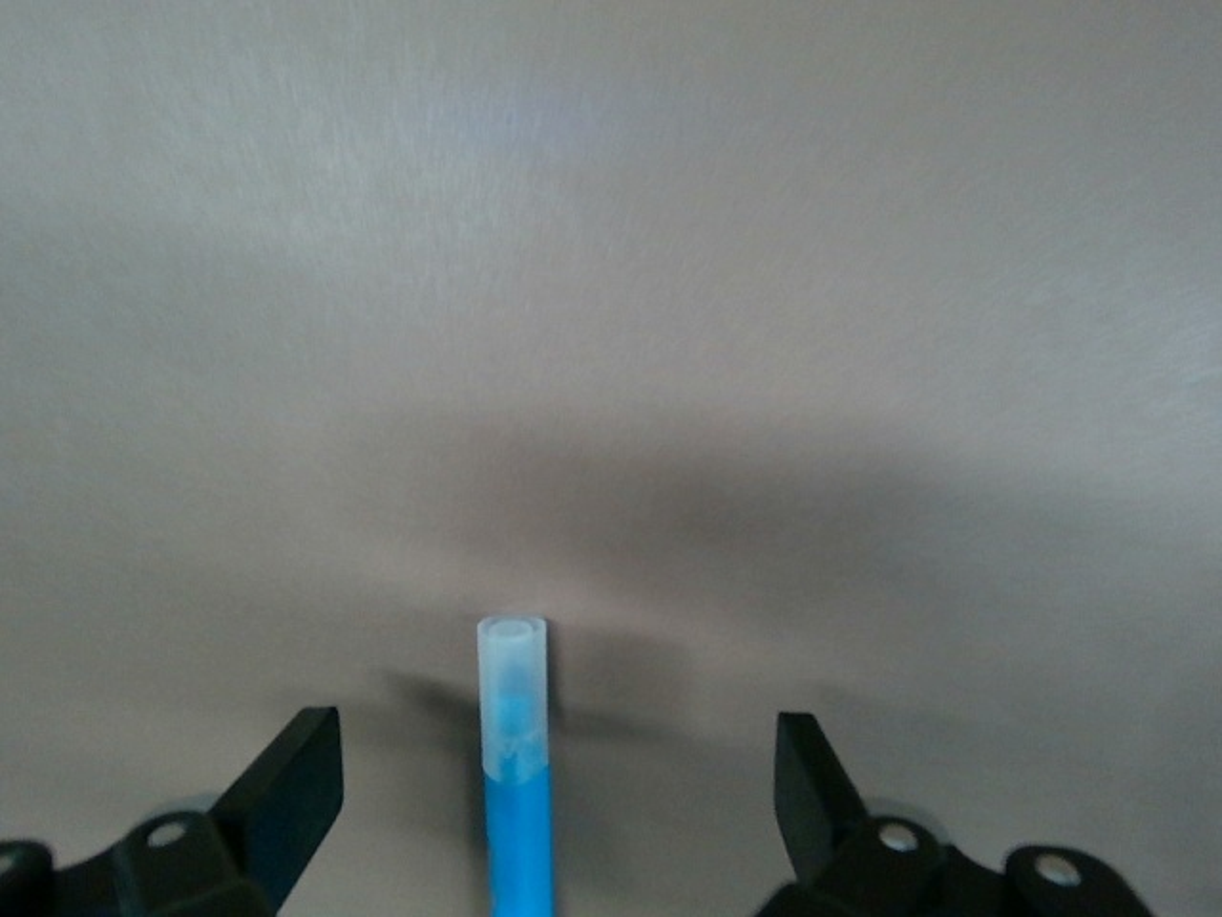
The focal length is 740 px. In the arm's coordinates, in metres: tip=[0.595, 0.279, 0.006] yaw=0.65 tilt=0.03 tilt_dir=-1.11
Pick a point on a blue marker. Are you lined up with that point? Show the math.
Blue marker: pixel (516, 767)
Going straight down, the gripper lands at: (569, 706)
Offset right in the picture ≈ -0.012 m
Offset up in the picture ≈ -0.010 m
Picture right, in the arm's axes = (cos(yaw), sin(yaw)) = (cos(0.65), sin(0.65)) = (0.796, 0.605)
Picture up, in the arm's axes = (-sin(yaw), cos(yaw)) = (-0.605, 0.796)
Move = offset right · picture right + offset up · picture up = -0.012 · (0.796, 0.605) + (-0.010) · (-0.605, 0.796) = (-0.004, -0.015) m
Target = tip + move = (0.595, 0.279) + (-0.004, -0.015) = (0.591, 0.264) m
Length of the move = √((-0.004)² + (-0.015)²) = 0.016 m
Lined up (within 0.02 m)? 0.016 < 0.02, so yes
